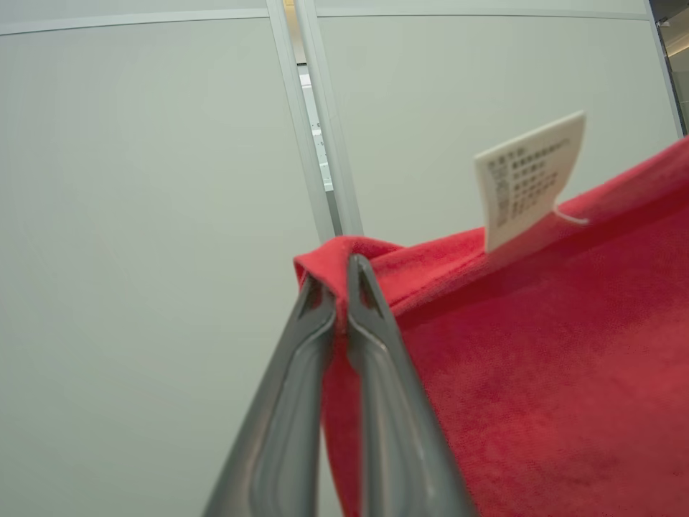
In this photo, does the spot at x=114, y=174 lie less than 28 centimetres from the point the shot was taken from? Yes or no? no
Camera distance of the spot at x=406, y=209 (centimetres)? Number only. 68.6
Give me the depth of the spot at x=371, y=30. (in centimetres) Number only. 68.0
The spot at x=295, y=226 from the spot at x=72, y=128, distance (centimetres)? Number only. 39.4
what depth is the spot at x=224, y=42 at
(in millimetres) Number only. 600
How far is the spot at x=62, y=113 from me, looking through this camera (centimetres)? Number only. 52.2
